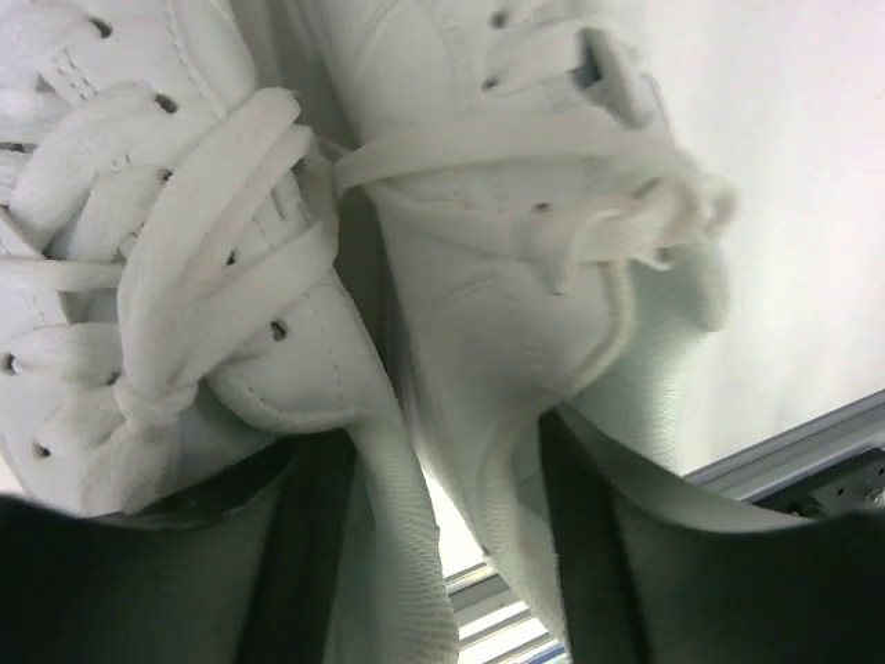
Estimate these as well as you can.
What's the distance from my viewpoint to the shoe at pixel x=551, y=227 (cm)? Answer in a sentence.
By my estimate, the shoe at pixel x=551, y=227 is 9.4 centimeters from the camera.

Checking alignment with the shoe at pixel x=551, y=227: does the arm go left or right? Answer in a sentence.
The lateral correction needed for the shoe at pixel x=551, y=227 is to the right.

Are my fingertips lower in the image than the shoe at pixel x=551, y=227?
Yes.

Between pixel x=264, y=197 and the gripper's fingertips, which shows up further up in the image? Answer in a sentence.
Pixel x=264, y=197 is further up in the image.

